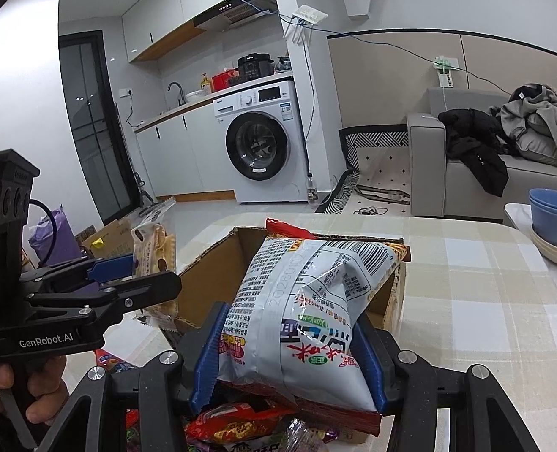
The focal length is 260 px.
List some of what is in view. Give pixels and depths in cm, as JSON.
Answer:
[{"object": "open brown cardboard box", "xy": [208, 273], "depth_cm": 31.2}, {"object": "puffy white crisp bag", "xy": [309, 302], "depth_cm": 8.9}]

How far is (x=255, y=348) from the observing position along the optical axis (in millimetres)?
87

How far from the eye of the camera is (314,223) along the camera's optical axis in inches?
23.59

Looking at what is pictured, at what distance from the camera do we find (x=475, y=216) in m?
1.42

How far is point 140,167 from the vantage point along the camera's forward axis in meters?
2.79

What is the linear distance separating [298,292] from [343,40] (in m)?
2.79

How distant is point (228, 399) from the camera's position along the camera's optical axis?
0.18 m

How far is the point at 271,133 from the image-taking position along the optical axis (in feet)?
6.49

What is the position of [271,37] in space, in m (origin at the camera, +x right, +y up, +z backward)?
(-0.096, 2.020, -2.239)

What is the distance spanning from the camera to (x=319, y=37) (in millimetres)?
1834

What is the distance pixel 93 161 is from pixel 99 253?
155.2 cm

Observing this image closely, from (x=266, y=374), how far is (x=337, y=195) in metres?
2.09

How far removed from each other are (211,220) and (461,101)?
2.51m

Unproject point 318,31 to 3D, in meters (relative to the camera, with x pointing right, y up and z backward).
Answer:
(0.336, 1.755, -1.829)

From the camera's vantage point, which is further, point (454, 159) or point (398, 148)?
point (398, 148)

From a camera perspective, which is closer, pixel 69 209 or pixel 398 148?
pixel 69 209

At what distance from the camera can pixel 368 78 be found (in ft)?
7.04

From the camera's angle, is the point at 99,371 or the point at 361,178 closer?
the point at 99,371
